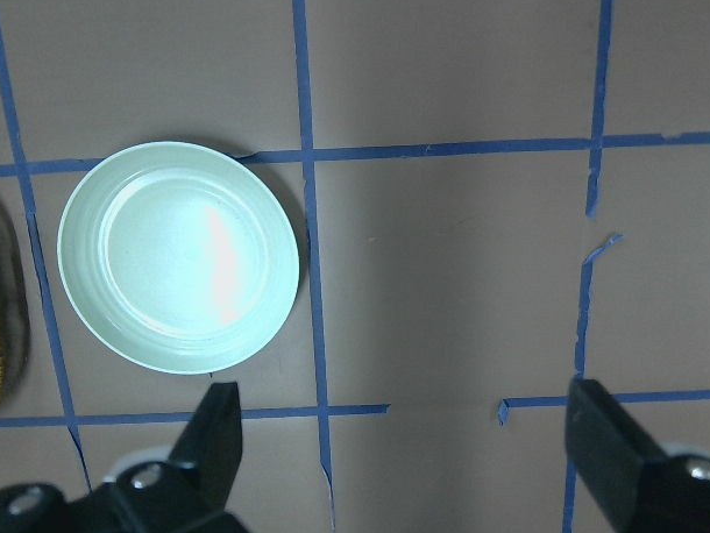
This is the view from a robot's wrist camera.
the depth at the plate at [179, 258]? Around 18.4 in.
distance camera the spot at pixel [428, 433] Around 20.2 in.
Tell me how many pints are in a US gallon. There are eight pints in a US gallon.
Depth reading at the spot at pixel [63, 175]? Around 17.8 in.
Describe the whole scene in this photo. A pale mint-green plate sits on a grey-brown surface marked with a grid of blue tape, some of which is broken or peeling. A dark, rounded object is partly visible at the left edge. The black fingers of a gripper show at the bottom left and bottom right.
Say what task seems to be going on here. Possibly picking up or placing tableware
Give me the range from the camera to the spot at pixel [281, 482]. Around 20.8 in.
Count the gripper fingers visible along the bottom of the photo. Two
